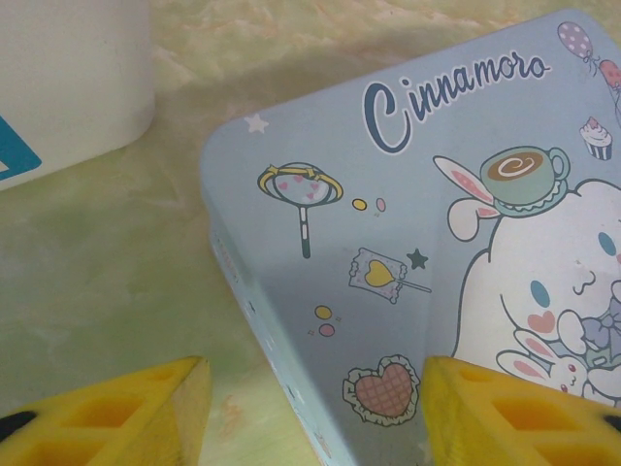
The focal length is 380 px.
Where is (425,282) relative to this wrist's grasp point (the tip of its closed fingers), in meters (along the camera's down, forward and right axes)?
(-0.017, 0.006, 0.029)

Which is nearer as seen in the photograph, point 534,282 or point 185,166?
point 534,282

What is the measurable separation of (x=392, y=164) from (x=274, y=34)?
14.0 centimetres

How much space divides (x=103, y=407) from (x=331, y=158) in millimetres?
77

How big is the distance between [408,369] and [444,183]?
2.13 inches

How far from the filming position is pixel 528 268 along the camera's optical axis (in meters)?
0.11

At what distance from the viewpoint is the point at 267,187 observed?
0.320 ft

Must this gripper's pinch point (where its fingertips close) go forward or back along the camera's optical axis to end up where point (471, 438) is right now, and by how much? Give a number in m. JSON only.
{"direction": "back", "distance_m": 0.029}

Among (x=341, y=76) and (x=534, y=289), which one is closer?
(x=534, y=289)

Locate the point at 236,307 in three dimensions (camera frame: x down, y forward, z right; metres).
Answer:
(0.031, 0.160, -0.031)

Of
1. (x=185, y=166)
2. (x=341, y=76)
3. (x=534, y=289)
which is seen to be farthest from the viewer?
(x=341, y=76)

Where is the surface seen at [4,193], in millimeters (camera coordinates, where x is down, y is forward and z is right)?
(-16, 150, -122)

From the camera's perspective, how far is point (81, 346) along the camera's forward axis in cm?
14.2

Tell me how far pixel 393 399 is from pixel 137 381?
0.188 ft

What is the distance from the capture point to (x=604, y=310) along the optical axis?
11.4 cm

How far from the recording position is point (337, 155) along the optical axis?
10.6cm

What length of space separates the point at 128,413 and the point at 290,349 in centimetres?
3.5

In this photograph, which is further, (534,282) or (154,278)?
(154,278)

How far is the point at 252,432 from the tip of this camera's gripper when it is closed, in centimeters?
7.5

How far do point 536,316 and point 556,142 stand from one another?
62mm

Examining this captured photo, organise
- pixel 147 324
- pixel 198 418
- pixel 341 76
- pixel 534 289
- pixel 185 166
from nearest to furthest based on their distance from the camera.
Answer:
pixel 198 418, pixel 534 289, pixel 147 324, pixel 185 166, pixel 341 76

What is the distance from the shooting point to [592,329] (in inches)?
4.36

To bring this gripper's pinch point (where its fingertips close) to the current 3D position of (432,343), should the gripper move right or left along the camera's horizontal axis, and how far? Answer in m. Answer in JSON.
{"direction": "right", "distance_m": 0.030}

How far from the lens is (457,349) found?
0.322 ft

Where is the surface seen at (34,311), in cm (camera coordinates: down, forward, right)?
(2.9, 14.2, -10.4)

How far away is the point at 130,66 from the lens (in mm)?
121

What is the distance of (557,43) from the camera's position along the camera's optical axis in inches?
5.71
